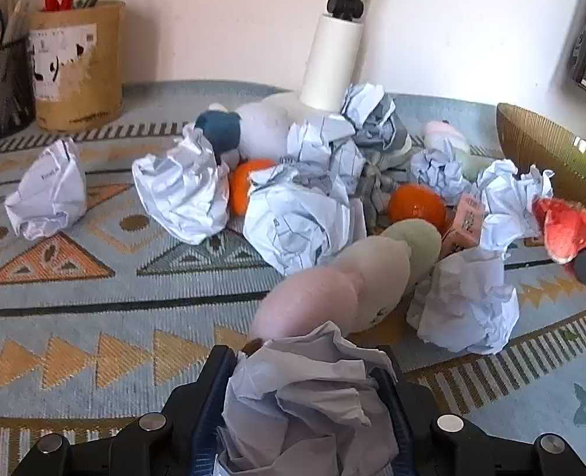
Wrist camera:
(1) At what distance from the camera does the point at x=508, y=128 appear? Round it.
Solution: 32 cm
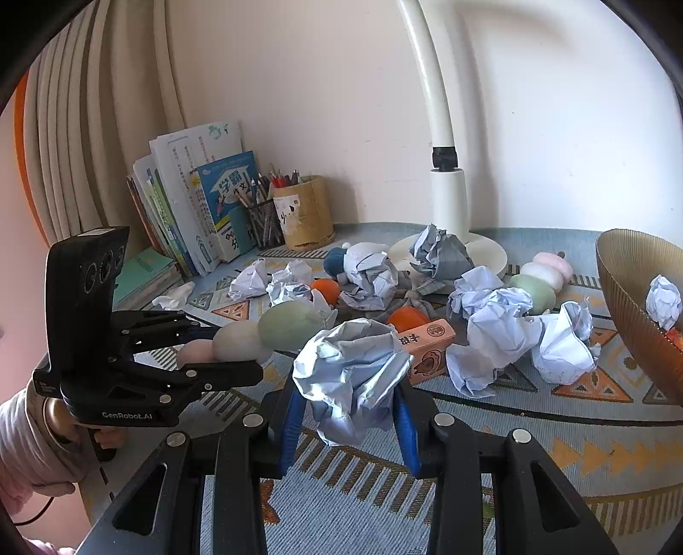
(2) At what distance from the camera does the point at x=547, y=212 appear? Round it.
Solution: 28 cm
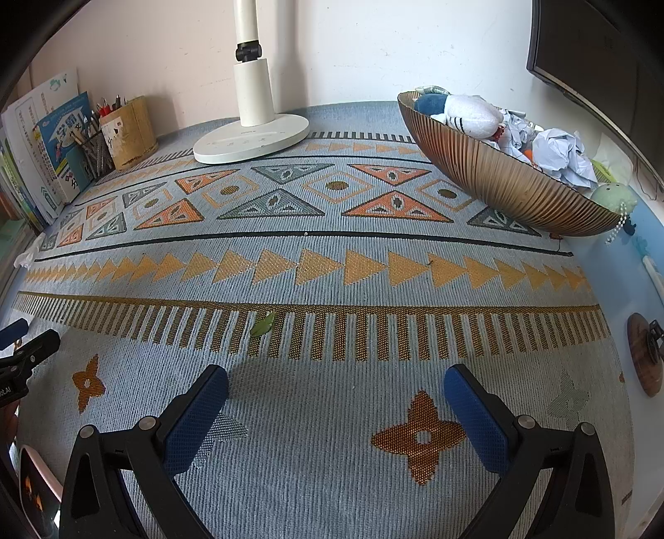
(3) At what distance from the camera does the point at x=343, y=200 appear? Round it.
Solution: 19 cm
